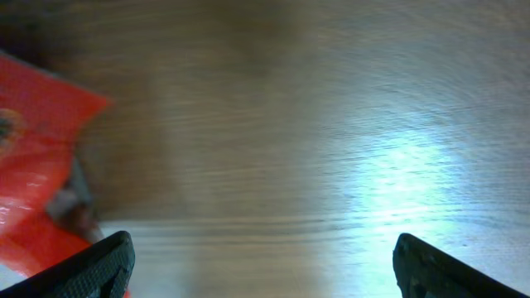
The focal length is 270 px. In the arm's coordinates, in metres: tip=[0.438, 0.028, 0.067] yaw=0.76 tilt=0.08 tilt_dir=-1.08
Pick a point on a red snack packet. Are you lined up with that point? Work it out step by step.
Red snack packet: at (46, 107)
Where the gripper would land: (265, 146)
Gap right in the image ≈ -0.105 m
Gap up in the image ≈ 0.031 m
Image right, in the arm's axes = (cos(yaw), sin(yaw)) = (cos(0.76), sin(0.76)) = (0.725, 0.689)
Image up, in the arm's axes = (-sin(yaw), cos(yaw)) = (-0.689, 0.725)
Move = gap right × image right + gap up × image up = -0.105 × (0.725, 0.689) + 0.031 × (-0.689, 0.725) = (-0.097, -0.050) m
Goal = tip + move = (0.438, 0.028) + (-0.097, -0.050) = (0.341, -0.022) m
Distance to move = √((-0.097)² + (-0.050)²) = 0.109 m
Lined up (within 0.02 m)? 0.109 ≥ 0.02, so no
